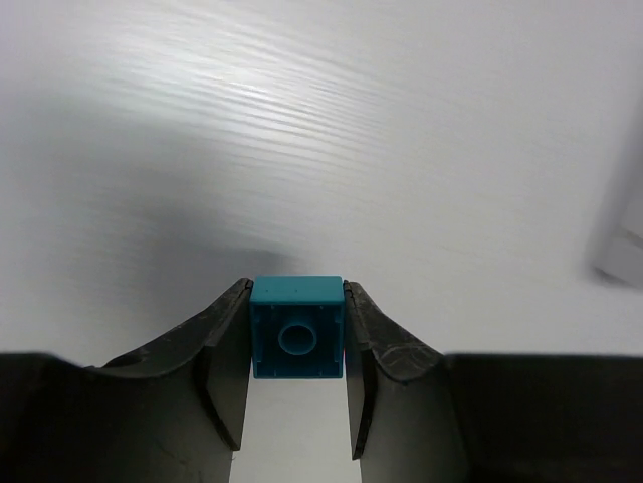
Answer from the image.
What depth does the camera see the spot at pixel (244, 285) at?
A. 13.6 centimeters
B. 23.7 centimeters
A.
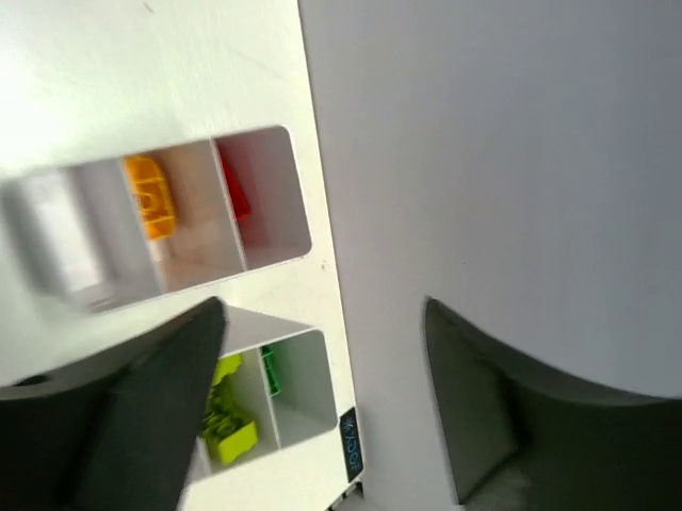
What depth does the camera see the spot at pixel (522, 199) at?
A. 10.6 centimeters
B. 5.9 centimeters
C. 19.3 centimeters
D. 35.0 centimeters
D.
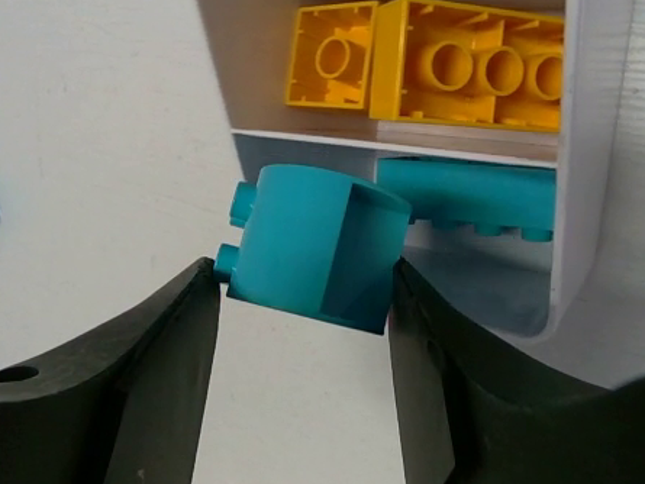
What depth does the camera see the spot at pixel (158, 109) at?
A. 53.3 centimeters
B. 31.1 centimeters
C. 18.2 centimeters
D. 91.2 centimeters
B.
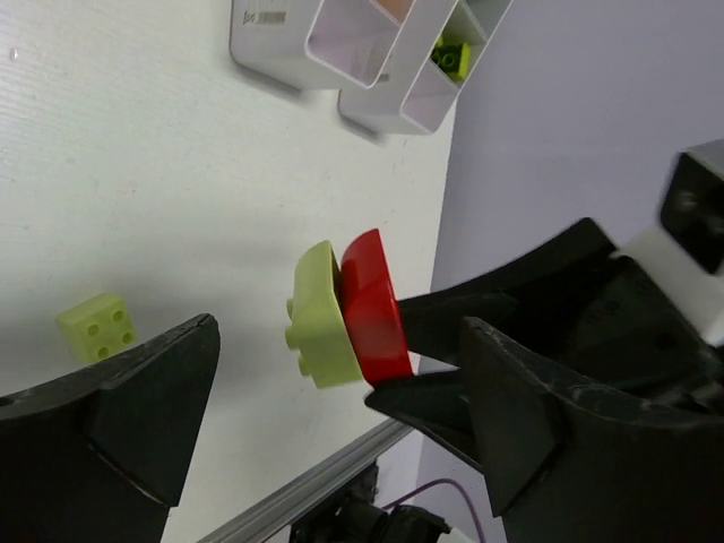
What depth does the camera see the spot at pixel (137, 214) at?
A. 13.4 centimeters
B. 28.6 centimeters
B.
